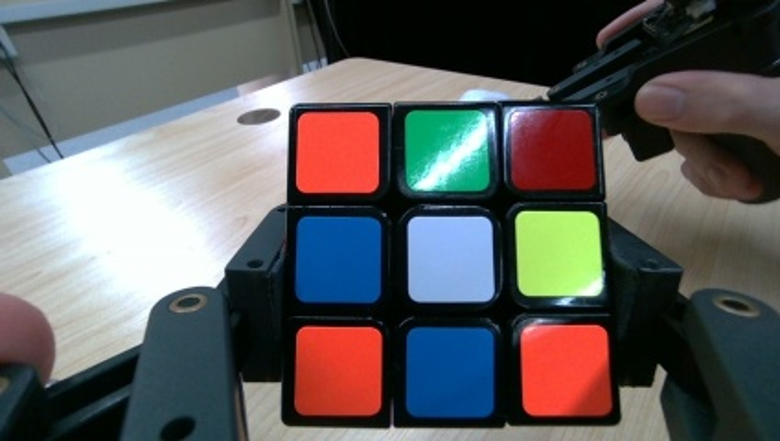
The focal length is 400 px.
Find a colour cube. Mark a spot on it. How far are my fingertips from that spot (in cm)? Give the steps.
Where the fingertips would meet: pixel (425, 243), depth ≈ 11.2 cm
Colour cube: pixel (447, 315), depth ≈ 7.6 cm
Ahead = object depth - fingertip depth = 7.6 - 11.2 = -3.6 cm
Right of the fingertips ≈ 0.1 cm
Down from the fingertips ≈ 1.2 cm
Total distance = √(ahead² + right² + down²) = √((-3.6)² + 0.1² + 1.2²) = 3.8 cm
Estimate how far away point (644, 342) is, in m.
0.073
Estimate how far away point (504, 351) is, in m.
0.075
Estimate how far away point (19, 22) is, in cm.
114.0
